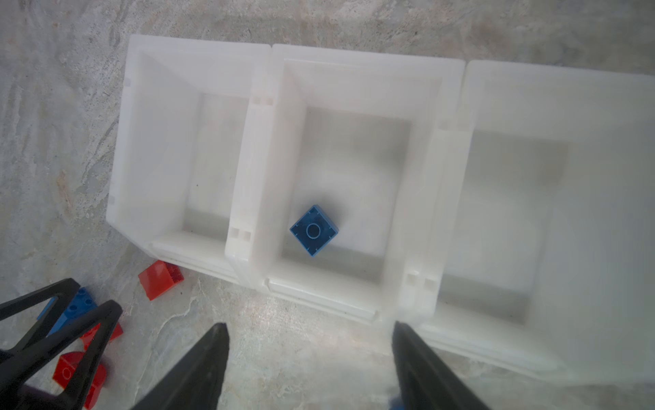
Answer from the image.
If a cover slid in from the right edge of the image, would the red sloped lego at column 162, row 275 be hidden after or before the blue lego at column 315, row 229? after
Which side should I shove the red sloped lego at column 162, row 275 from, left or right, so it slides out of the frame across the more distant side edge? left
